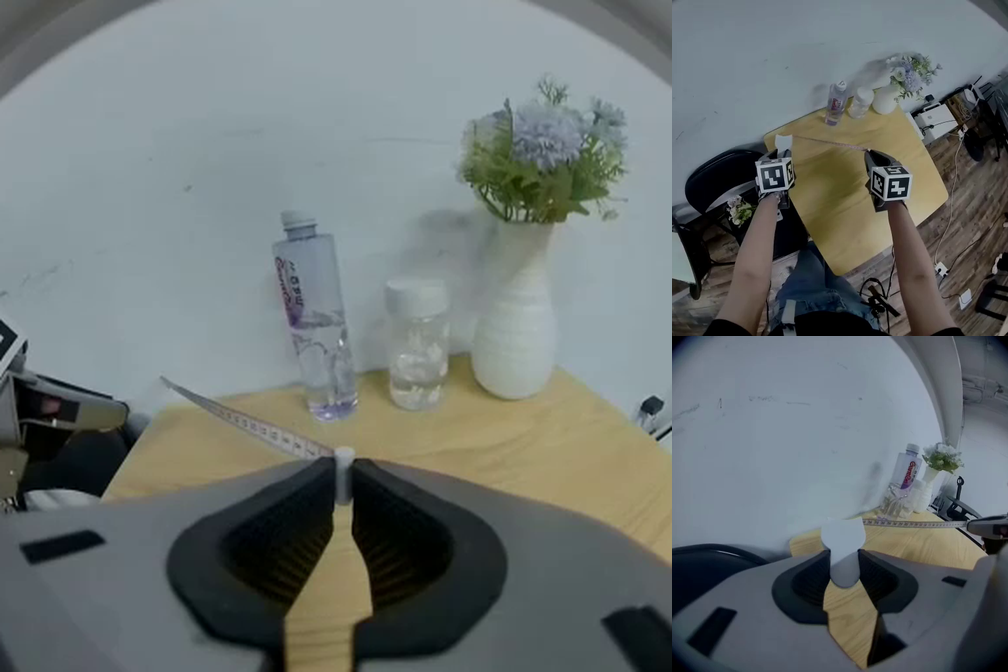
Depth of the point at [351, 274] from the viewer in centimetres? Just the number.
33.3
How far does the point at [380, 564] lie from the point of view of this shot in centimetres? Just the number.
8.1
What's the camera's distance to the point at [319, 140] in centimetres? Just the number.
27.1
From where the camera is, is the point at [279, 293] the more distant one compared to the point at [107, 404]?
Yep.
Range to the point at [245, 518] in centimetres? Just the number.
6.2
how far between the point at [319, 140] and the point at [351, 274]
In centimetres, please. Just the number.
16.8
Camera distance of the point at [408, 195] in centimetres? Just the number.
30.0
